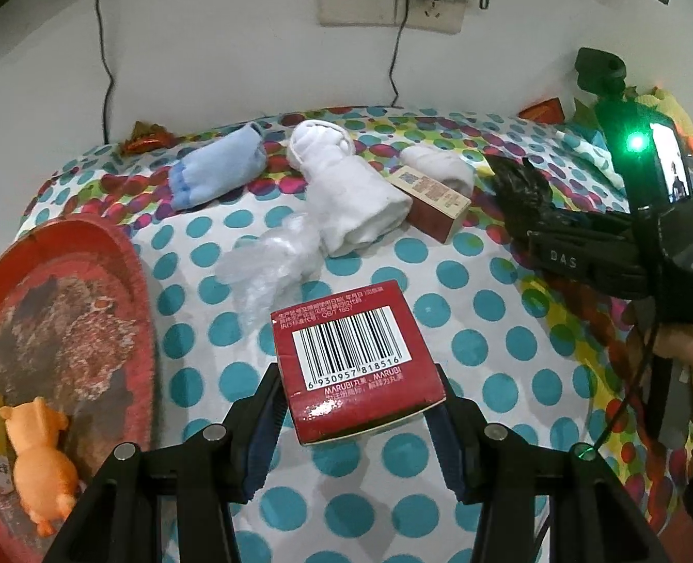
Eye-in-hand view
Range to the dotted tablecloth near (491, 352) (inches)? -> Estimated at 7in.
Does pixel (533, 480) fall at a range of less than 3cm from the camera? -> No
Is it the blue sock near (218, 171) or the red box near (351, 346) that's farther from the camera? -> The blue sock, I'd say.
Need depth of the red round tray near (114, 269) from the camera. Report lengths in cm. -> Depth: 21cm.
